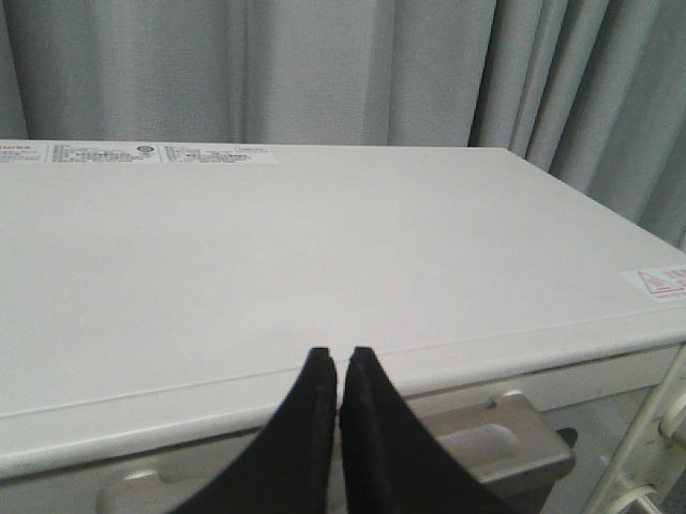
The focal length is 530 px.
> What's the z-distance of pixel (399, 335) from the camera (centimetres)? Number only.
17.4
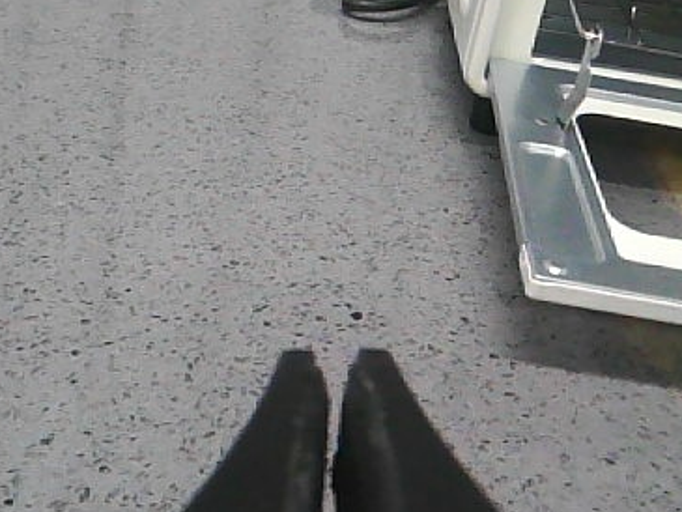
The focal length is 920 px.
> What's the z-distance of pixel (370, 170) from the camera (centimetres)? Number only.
38.8
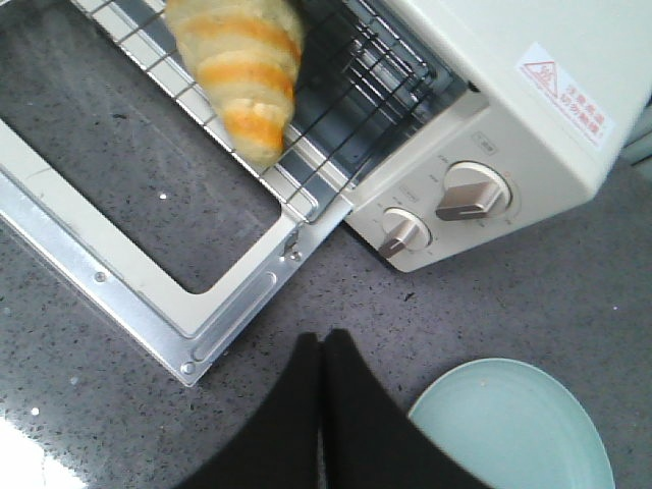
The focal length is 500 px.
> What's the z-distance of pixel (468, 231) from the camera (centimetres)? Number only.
29.4
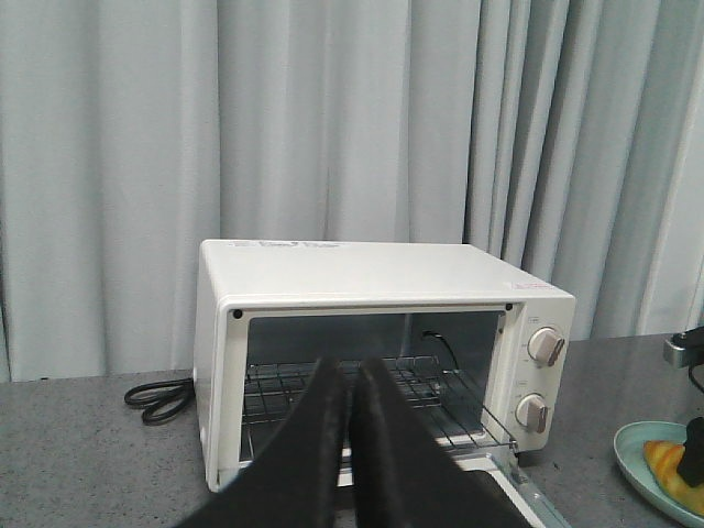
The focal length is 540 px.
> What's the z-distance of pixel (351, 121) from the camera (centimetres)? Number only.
74.7
